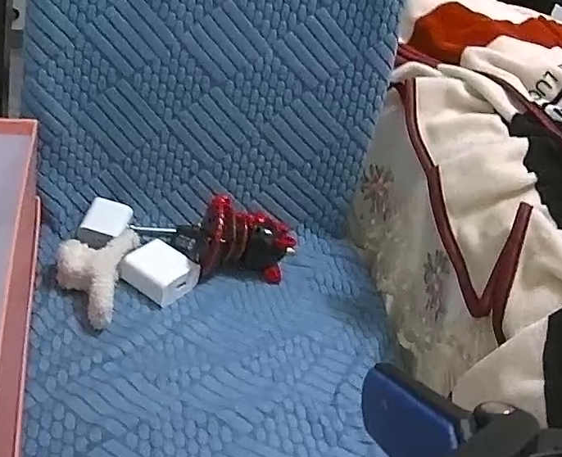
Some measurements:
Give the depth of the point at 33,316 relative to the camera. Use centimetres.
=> 50.0 cm or so.
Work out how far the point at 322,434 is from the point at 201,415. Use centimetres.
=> I get 9.8 cm.
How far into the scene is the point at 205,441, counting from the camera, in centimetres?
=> Maybe 44.8 cm.
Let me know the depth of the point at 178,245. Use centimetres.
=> Looks like 61.4 cm.
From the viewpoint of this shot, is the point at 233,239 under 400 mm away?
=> no
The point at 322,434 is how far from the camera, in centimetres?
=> 47.8 cm or so.
